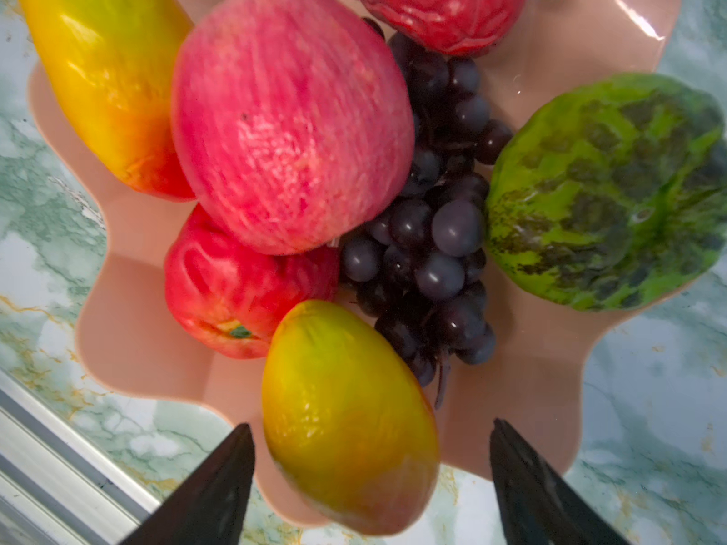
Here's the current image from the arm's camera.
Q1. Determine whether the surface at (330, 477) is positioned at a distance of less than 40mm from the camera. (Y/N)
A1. N

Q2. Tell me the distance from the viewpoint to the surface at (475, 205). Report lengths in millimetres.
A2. 108

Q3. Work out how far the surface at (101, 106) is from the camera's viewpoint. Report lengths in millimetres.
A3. 78

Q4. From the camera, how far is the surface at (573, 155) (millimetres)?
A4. 84

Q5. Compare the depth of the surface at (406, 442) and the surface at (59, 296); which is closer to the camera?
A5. surface at (406, 442)

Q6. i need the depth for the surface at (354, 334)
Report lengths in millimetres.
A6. 89

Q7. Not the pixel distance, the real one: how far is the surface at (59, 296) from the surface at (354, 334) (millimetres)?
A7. 205

